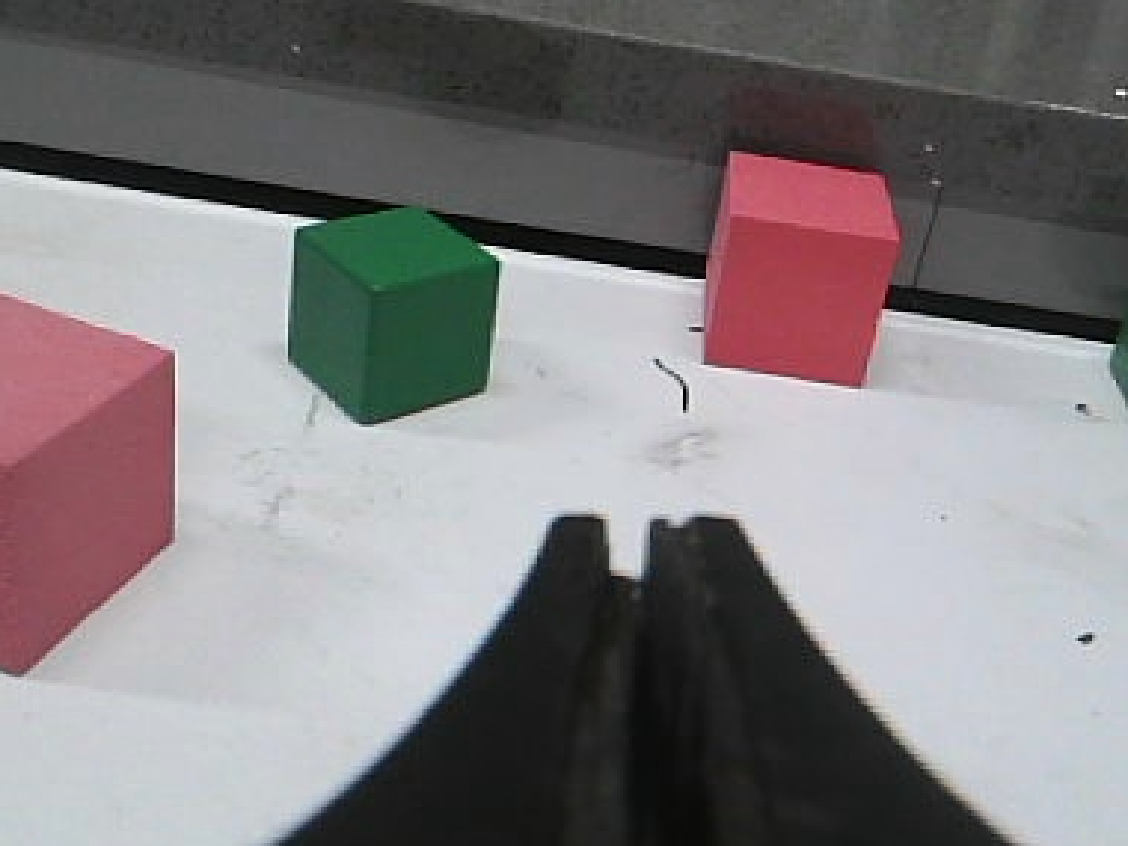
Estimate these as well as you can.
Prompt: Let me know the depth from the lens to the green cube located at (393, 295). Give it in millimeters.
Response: 437 mm

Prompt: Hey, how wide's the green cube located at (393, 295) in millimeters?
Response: 65 mm

